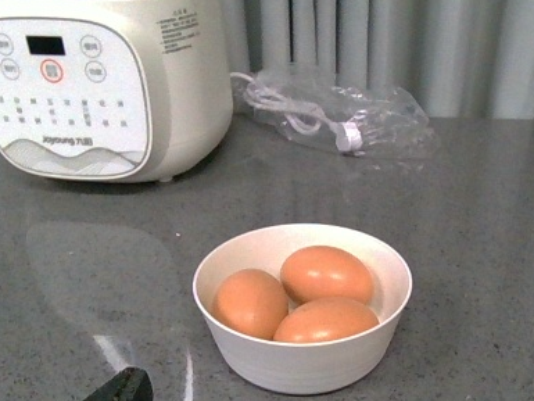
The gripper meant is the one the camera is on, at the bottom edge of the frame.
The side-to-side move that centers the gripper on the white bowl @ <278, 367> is 2.9 cm left.
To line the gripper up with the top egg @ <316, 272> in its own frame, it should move 1.1 cm left and 9.9 cm down.
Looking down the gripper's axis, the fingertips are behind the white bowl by 12.9 cm.
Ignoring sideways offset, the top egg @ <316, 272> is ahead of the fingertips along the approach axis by 20.0 cm.
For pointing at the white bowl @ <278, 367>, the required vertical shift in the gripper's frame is down.
